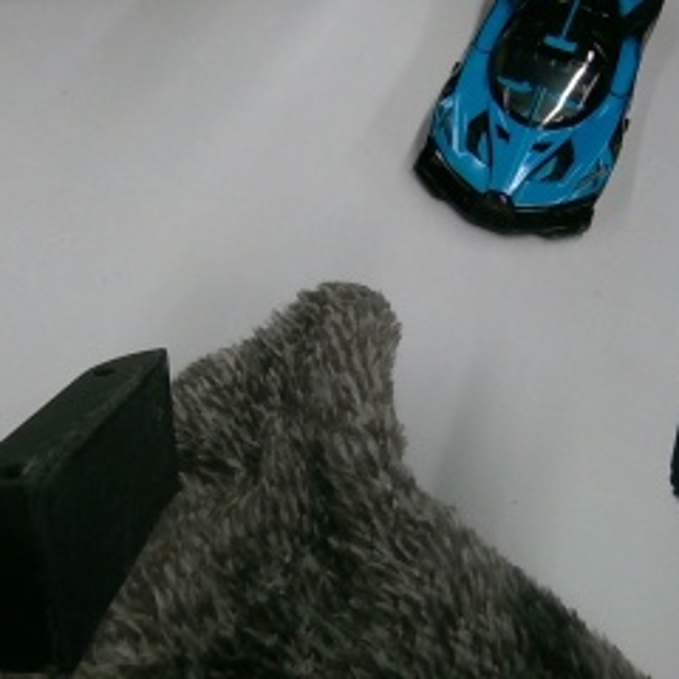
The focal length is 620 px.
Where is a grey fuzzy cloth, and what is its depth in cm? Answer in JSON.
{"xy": [315, 572], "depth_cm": 10.3}
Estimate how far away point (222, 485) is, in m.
0.117
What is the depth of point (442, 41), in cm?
27.0
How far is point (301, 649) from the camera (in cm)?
9.6
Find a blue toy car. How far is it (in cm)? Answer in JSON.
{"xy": [527, 128], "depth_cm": 21.7}
